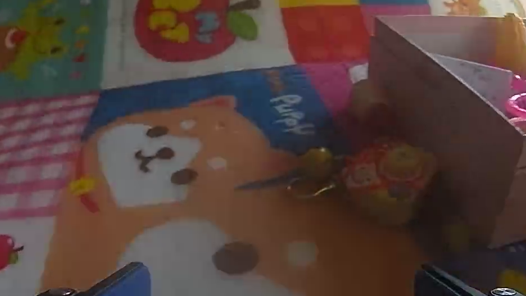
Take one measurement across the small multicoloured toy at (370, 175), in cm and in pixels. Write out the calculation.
Actual size: about 7.5 cm
Edge pixels: (303, 155), (424, 192)
Size in pixels = sqrt((424 - 303)^2 + (192 - 155)^2) = 127 px
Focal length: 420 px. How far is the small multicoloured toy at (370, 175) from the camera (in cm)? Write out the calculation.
Depth = focal length * actual size / size in pixels = 420 * 7.5 / 127 = 24.8 cm
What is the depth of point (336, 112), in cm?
33.6
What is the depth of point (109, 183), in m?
0.266
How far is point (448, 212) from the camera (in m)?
0.232
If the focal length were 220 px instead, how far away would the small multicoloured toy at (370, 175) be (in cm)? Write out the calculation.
Depth = focal length * actual size / size in pixels = 220 * 7.5 / 127 = 13.0 cm
